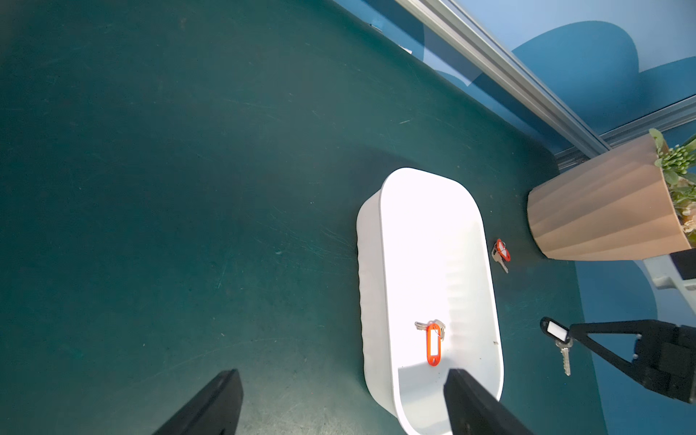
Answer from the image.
Which one is closer to the lens, the point at column 88, row 98 or the point at column 254, row 32, in this image?
A. the point at column 88, row 98
B. the point at column 254, row 32
A
how much deeper in the frame is the point at column 336, row 143 than the point at column 190, row 117
A. 0.03 m
B. 0.07 m
B
Is the point at column 211, row 41 less than 0.097 m out from the lens?
A. Yes
B. No
B
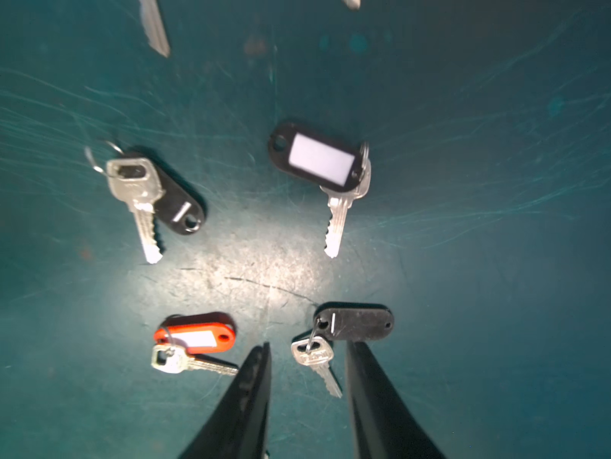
Is the point at column 95, row 188 less than 0.2 m out from the lens?
A. Yes
B. No
A
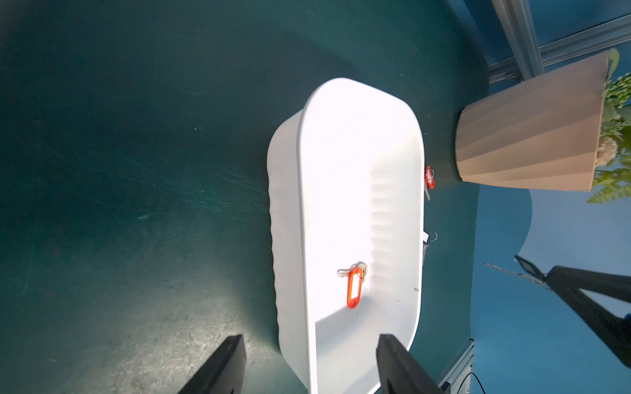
Is the point at column 363, row 171 less than 0.1 m out from the lens?
A. No
B. Yes
A
